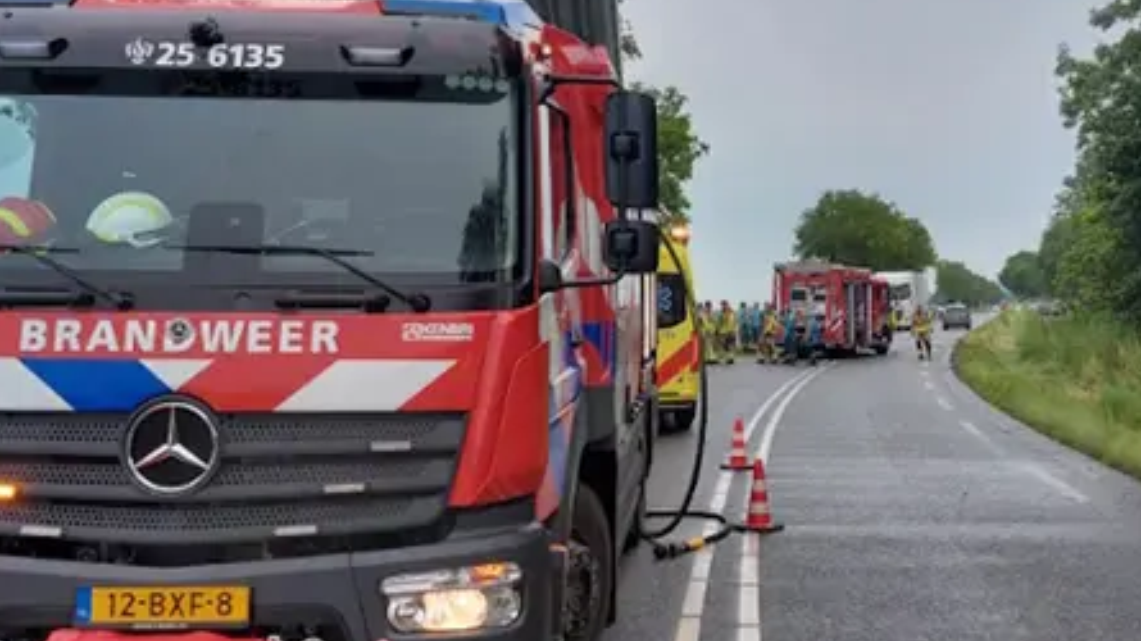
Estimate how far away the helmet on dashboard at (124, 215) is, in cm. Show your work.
Opposite edges: (90, 212), (173, 224)
Actual size: about 29.5 cm
Apparent size = sqrt((173 - 90)^2 + (224 - 212)^2) = 84 px
Focal length: about 1480 px
Distance = focal length * actual size / apparent size = 1480 * 29.5 / 84 = 519.8 cm
